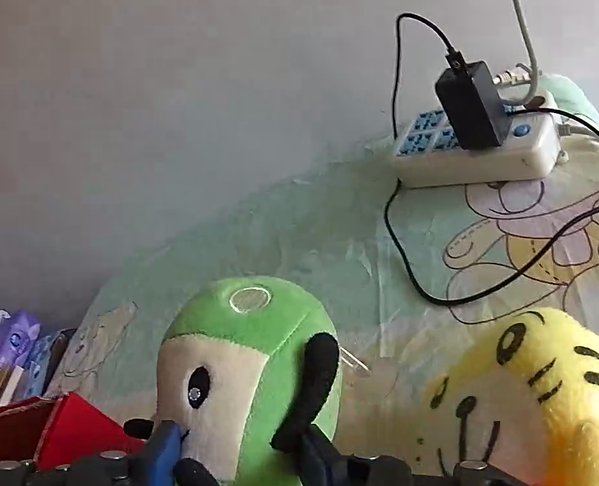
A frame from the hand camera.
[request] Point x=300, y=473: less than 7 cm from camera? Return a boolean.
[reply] False
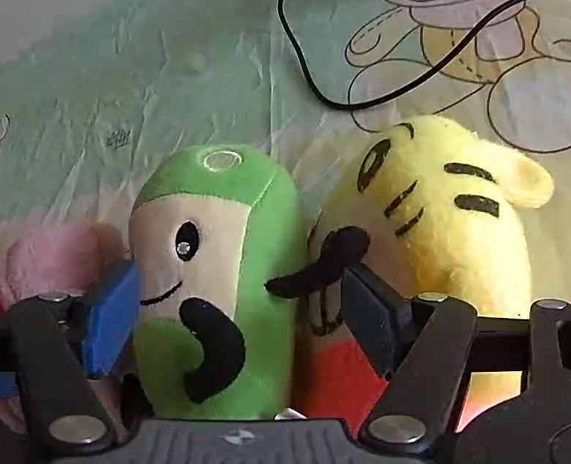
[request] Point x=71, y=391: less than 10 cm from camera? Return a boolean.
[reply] True
